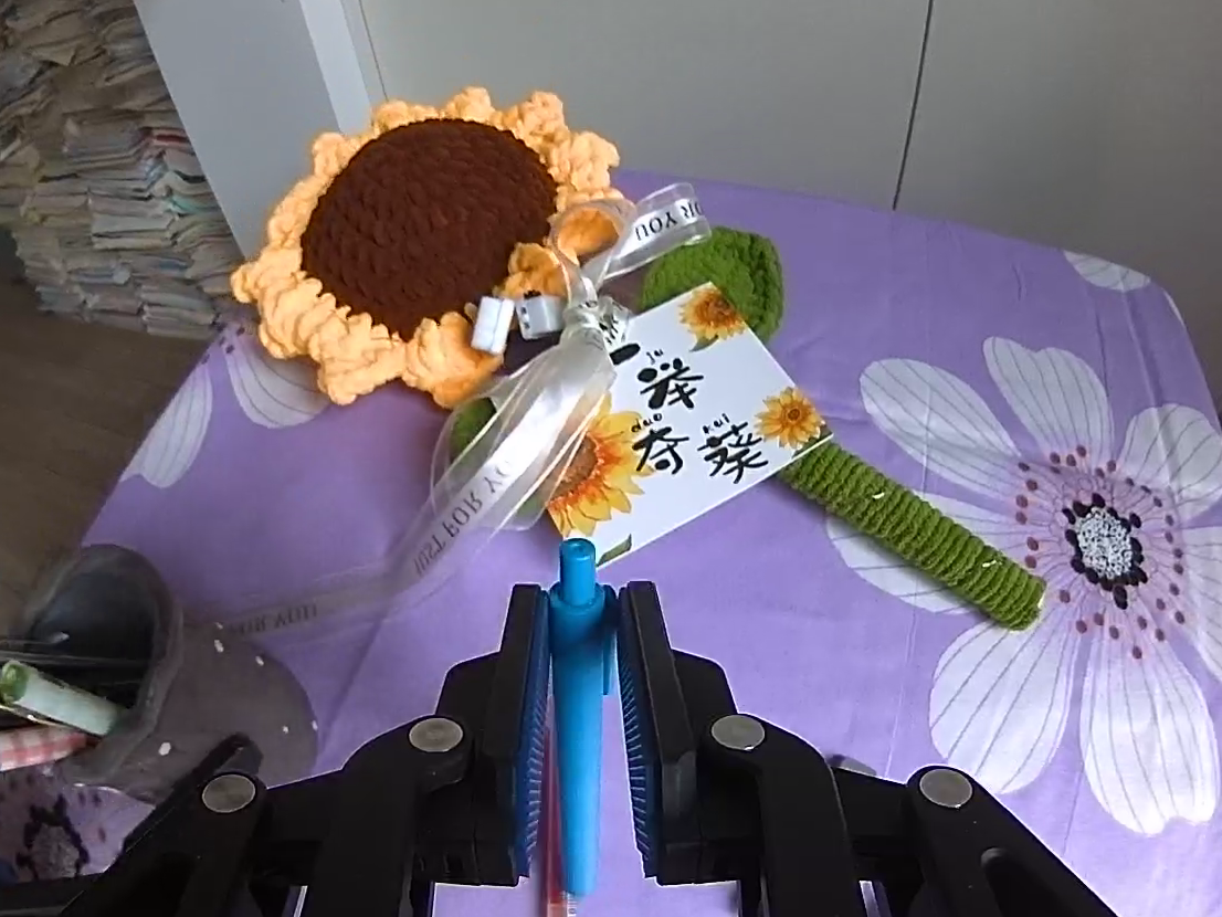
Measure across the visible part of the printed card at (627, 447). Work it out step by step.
Actual span ≈ 10.7 cm
Edge pixels: (550, 500), (768, 351)
Span in pixels = √((768 - 550)² + (500 - 351)²) = 264 px
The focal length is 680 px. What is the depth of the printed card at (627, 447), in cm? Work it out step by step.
Distance from the camera = focal length · actual span / span in pixels = 680 · 10.7 / 264 = 27.6 cm
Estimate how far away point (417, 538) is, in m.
0.253
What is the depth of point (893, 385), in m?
0.299
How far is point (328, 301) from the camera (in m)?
0.305
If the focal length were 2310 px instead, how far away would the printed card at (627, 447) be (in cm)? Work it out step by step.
Distance from the camera = focal length · actual span / span in pixels = 2310 · 10.7 / 264 = 93.6 cm
